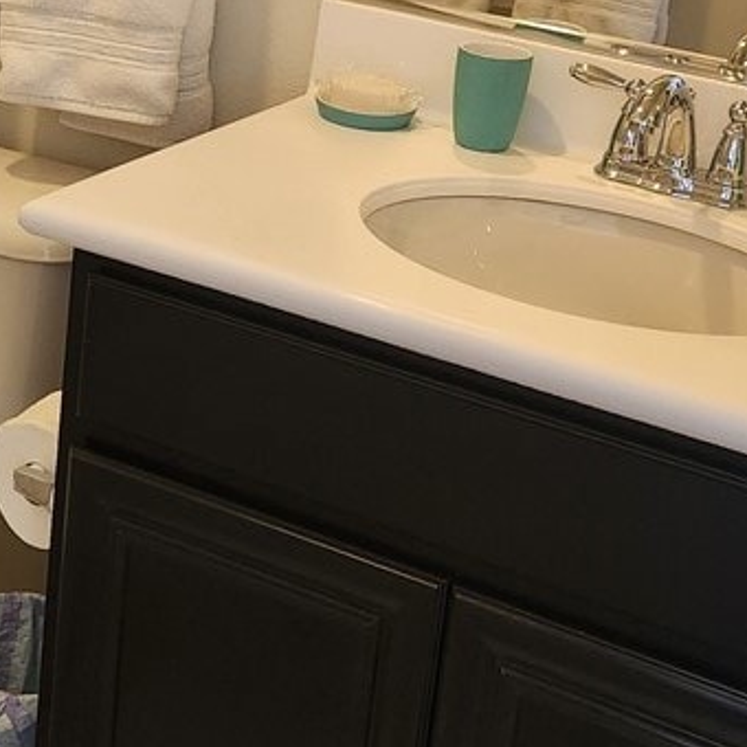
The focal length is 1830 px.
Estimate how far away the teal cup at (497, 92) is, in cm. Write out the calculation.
Edge pixels: (492, 42), (492, 155)
True size ~ 10.3 cm
Size in pixels = 155 - 42 = 113 px
Depth = focal length * true size / size in pixels = 1830 * 10.3 / 113 = 166.8 cm
